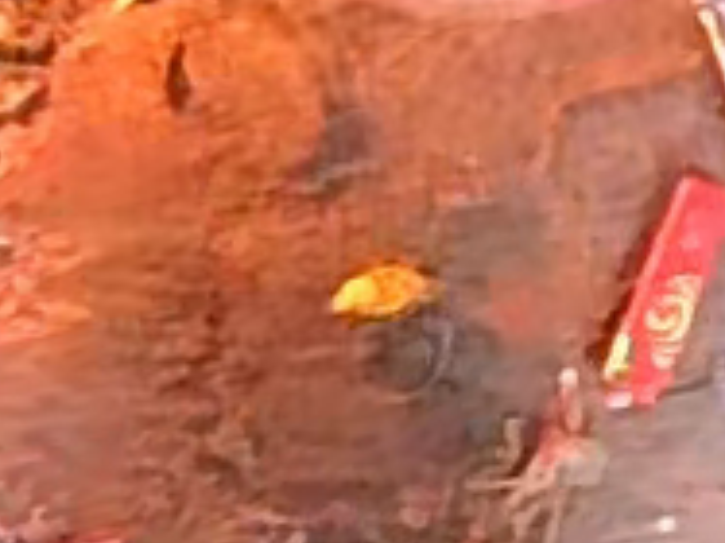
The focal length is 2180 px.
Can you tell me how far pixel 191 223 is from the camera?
851 millimetres

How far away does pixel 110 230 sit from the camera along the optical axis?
856 millimetres

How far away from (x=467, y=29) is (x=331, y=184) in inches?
3.16

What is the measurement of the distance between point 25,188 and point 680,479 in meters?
0.278

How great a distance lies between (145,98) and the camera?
2.841 ft

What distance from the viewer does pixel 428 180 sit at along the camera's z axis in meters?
0.838

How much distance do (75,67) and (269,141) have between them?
86 millimetres

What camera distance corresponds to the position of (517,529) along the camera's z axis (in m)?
0.795

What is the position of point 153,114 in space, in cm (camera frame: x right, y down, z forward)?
(-8.1, -6.1, 86.4)

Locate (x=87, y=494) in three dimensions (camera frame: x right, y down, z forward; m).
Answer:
(-0.100, 0.082, 0.823)

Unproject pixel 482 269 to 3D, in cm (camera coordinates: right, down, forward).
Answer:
(4.5, -0.1, 82.6)

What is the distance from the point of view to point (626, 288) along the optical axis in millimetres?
814

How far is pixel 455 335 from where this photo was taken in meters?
0.819

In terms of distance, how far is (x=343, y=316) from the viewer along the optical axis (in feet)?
2.708

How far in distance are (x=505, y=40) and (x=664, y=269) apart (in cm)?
11.1

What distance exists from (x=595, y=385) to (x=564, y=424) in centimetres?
1.8

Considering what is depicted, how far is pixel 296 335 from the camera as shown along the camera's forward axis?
82.9cm

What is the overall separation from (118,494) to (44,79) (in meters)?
0.171
